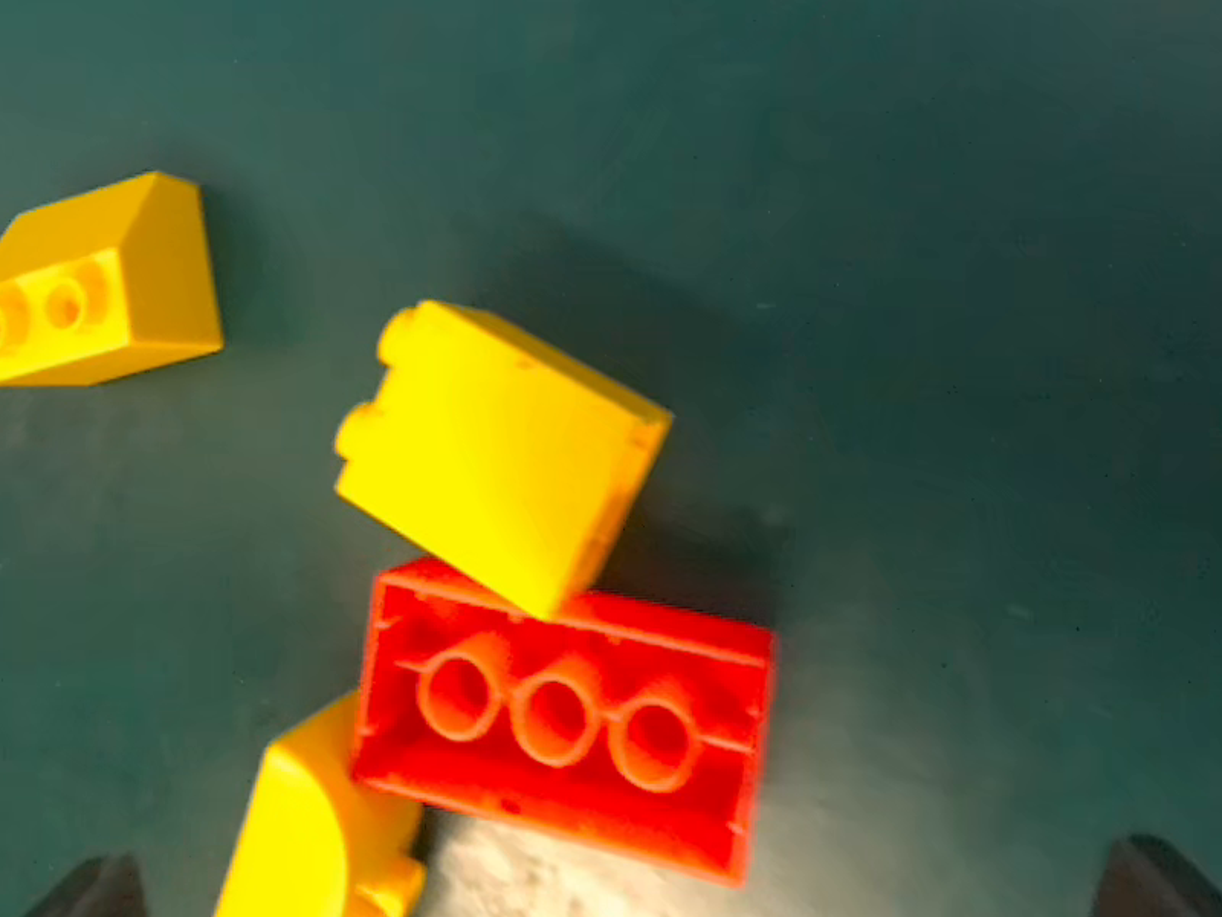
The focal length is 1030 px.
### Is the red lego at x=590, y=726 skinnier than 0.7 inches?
no

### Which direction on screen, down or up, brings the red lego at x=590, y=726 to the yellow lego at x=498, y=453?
up

